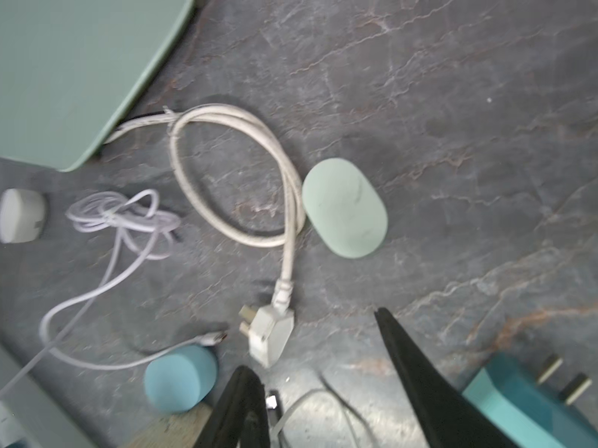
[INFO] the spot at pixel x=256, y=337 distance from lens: 183 mm
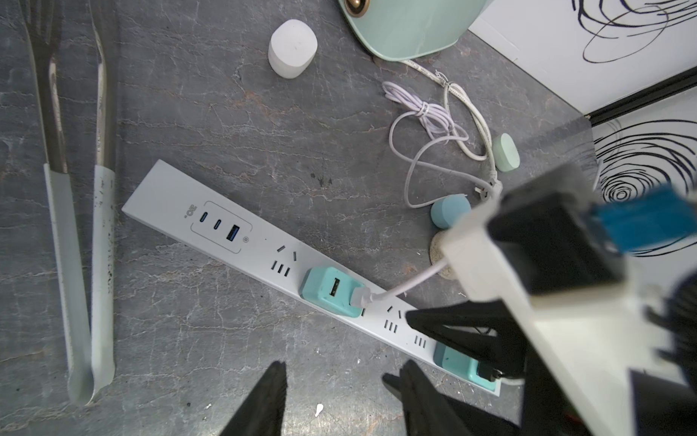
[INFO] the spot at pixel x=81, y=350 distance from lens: 157 mm
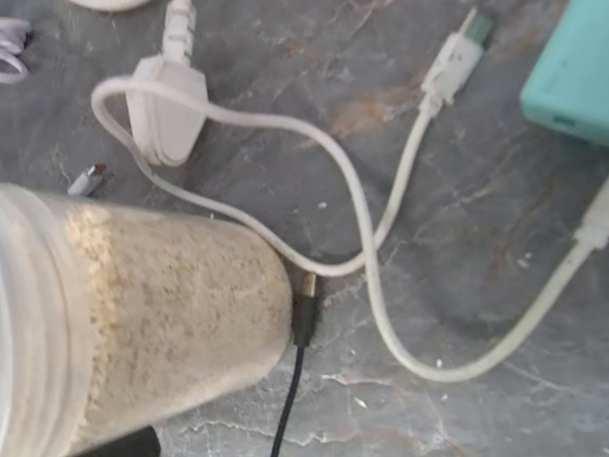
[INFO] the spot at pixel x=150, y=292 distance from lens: 119 mm
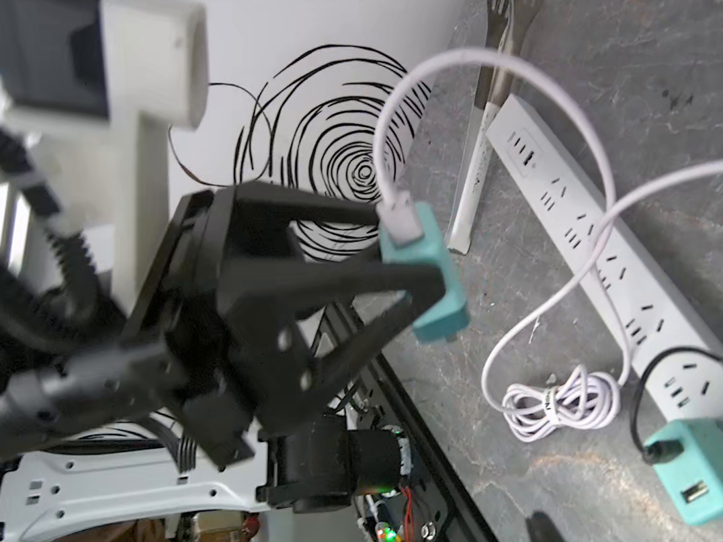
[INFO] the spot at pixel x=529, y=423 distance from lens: 348 mm
